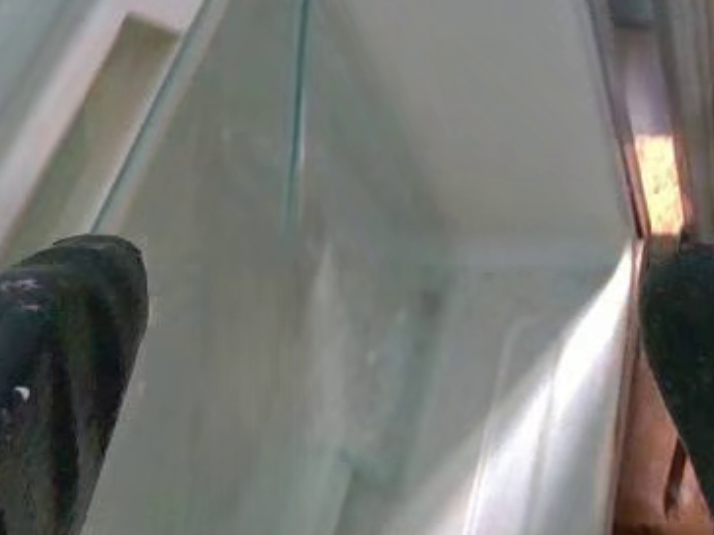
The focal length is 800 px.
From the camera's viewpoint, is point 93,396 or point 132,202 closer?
point 93,396

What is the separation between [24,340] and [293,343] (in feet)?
0.670

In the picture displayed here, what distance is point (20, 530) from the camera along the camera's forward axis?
2.64 inches

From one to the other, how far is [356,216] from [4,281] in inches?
8.92

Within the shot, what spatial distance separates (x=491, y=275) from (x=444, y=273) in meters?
0.021

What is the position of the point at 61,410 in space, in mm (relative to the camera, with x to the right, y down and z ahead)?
(-27, 13, 73)

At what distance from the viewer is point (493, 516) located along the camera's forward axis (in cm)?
30.8

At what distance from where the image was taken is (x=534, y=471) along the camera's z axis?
12.29 inches

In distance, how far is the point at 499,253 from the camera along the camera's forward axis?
0.360 m

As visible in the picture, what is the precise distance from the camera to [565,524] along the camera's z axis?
0.983 ft

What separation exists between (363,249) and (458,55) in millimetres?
83

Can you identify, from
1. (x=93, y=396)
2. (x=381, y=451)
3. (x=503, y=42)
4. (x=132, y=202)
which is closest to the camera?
(x=93, y=396)

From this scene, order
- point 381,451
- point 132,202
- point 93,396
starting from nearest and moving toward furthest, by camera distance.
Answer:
point 93,396, point 132,202, point 381,451

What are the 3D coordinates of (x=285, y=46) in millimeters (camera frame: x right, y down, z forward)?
(-21, -66, 234)

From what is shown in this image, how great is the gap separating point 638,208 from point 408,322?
0.107m

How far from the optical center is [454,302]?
0.360m

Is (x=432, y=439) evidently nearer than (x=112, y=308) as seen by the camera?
No

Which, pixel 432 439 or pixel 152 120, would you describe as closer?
pixel 152 120

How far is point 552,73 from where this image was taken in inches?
10.43

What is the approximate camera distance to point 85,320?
79 mm

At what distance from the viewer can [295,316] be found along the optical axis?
10.64 inches

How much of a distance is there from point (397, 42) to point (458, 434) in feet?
0.520

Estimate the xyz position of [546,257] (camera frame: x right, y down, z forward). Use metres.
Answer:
(0.082, -0.005, 0.351)
